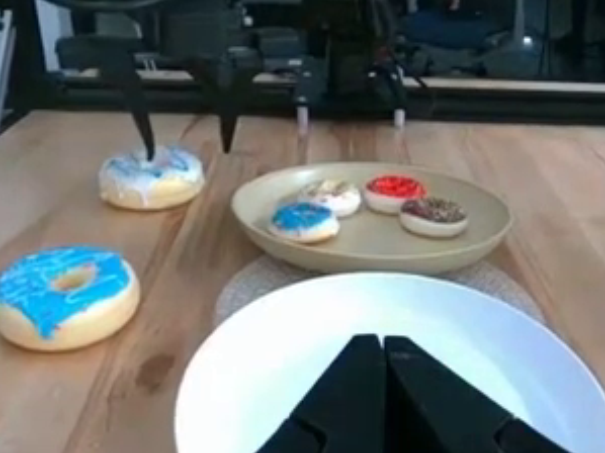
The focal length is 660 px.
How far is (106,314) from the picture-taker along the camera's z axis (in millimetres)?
369

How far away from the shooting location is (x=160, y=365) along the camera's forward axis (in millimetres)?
359

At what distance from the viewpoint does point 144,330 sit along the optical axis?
0.387 metres

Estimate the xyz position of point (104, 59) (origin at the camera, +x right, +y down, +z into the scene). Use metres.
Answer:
(-0.141, -0.119, 0.480)

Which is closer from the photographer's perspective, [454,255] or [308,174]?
[454,255]

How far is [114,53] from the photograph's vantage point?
1.567ft

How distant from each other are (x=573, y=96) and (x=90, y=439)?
689mm

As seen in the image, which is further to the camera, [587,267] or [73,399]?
[587,267]

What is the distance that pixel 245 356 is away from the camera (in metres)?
0.326

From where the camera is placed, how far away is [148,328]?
0.389 meters

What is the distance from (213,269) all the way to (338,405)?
37.9 centimetres

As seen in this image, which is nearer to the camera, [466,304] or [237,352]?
[237,352]

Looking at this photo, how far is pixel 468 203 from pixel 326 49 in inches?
12.08

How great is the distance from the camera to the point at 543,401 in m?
0.314

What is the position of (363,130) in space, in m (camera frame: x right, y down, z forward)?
(0.066, -0.103, 0.715)

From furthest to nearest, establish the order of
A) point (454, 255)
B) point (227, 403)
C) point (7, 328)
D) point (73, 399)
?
point (454, 255), point (7, 328), point (73, 399), point (227, 403)

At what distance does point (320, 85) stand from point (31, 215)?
359mm

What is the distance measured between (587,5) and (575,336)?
309.0cm

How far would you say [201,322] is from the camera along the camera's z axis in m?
0.395

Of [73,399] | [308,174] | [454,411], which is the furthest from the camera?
[308,174]

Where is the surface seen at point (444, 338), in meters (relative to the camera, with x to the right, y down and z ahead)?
(0.076, 0.060, 0.351)

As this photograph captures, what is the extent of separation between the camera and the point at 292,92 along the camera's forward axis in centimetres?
76.7

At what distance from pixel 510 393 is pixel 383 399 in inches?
10.49
